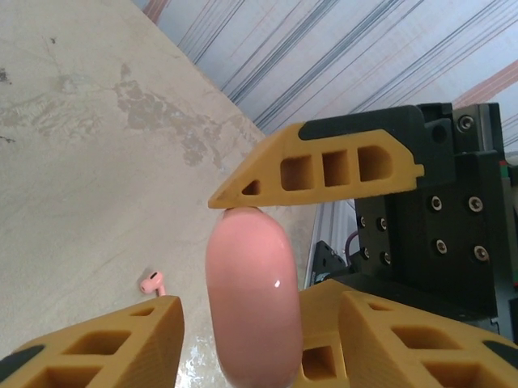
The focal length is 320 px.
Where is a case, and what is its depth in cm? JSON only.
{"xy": [251, 299], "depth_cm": 6.5}
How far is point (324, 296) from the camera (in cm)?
13.1
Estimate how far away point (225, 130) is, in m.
0.53
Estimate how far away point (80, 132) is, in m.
0.33
